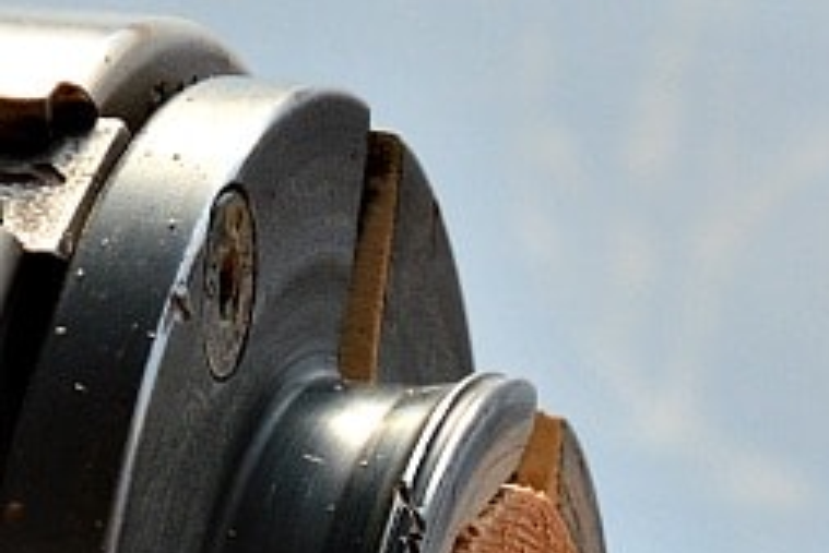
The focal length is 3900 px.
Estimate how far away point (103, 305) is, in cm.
24.7
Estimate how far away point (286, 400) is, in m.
0.270
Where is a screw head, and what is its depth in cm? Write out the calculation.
Position in the image: (227, 283)
Edges: (221, 381), (234, 188)
Apparent span = √((234 - 221)² + (381 - 188)²) = 193 px
True span ≈ 1.3 cm
Depth = focal length · true span / apparent span = 3900 · 1.3 / 193 = 26.3 cm
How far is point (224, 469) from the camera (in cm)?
26.1
